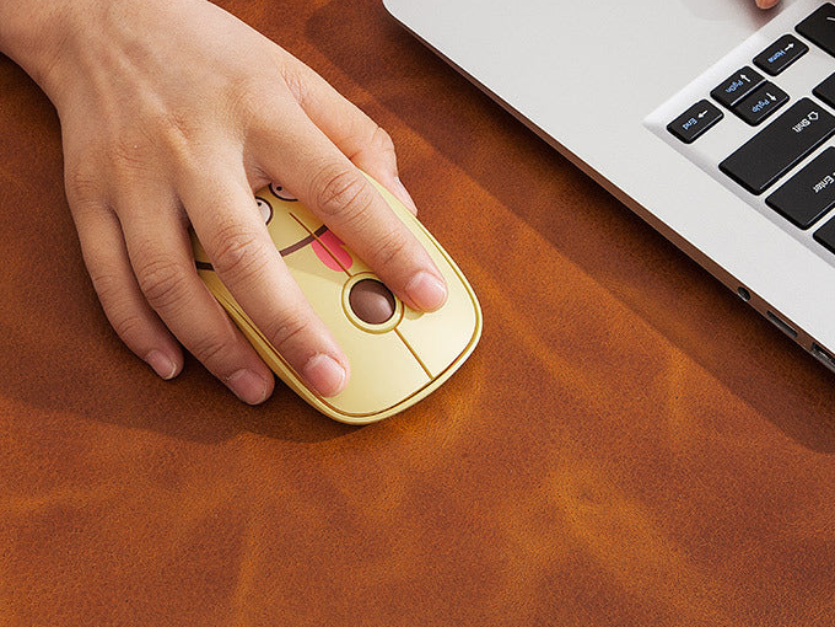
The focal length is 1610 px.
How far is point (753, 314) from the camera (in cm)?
54.2
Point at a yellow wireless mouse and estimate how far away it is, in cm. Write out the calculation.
Pixel: (361, 312)
Opposite edges: (192, 234), (447, 376)
Span in the image = sqrt((447 - 192)**2 + (376 - 234)**2) = 292 px
Physical span ~ 9.6 cm
Distance = focal length * physical span / span in the image = 1610 * 9.6 / 292 = 52.9 cm
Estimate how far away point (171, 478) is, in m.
0.523
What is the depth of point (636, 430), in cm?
52.5
